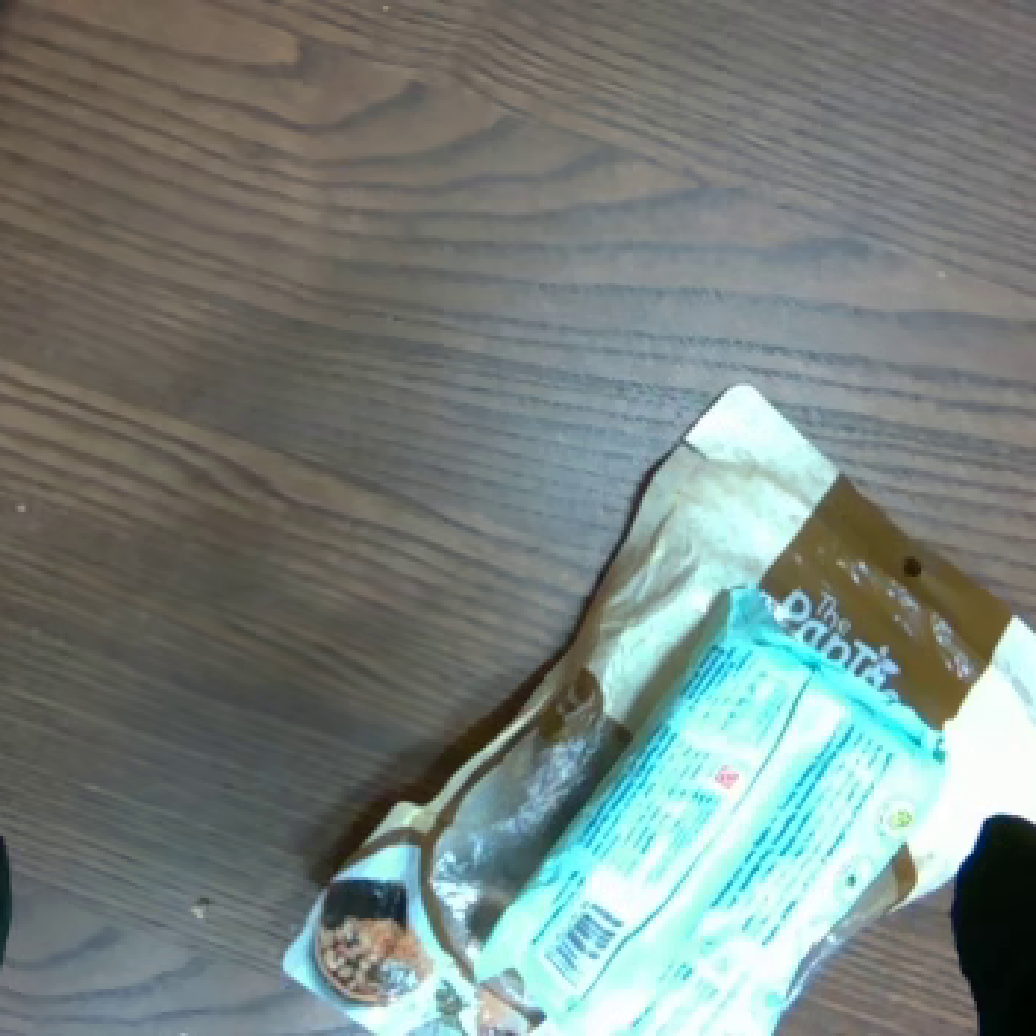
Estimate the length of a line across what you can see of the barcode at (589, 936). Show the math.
Actual size ≈ 2.2 cm
Endpoints: (561, 976), (608, 912)
Apparent size = √((608 - 561)² + (976 - 912)²) = 79 px
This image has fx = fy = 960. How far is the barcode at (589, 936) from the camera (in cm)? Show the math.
Depth = focal length × actual size / apparent size = 960 × 2.2 / 79 = 26.7 cm
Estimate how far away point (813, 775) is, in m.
0.252
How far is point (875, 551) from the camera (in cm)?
28.8
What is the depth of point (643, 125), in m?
0.293
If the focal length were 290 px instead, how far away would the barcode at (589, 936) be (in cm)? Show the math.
Depth = focal length × actual size / apparent size = 290 × 2.2 / 79 = 8.1 cm
